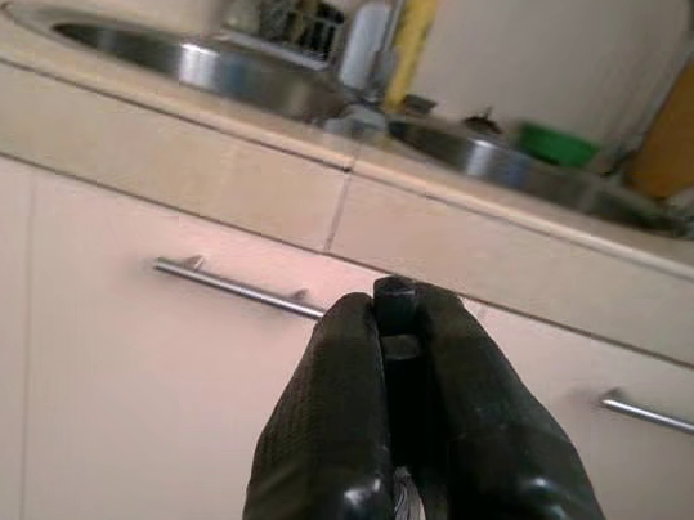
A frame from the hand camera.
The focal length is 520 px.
Question: Depth check: is the surface at <677, 290> in front of the surface at <356, 72> from the camera's point of view? Yes or no?
Answer: Yes

Question: Estimate depth: the surface at <587, 349>. A rough figure will do.
Answer: Around 45 centimetres

Question: Find the distance between the surface at <192, 317> and the camera. A rough figure will do.
Answer: Around 45 centimetres

Question: Can you tell how far the surface at <555, 164> is from the camera? A rough figure will do.
Answer: Around 83 centimetres

Question: Quick one: depth of the surface at <334, 58>? A rough figure will do.
Answer: Around 83 centimetres

Question: dist the surface at <555, 164> to the surface at <334, 58>? A rough figure will do.
Answer: Around 39 centimetres

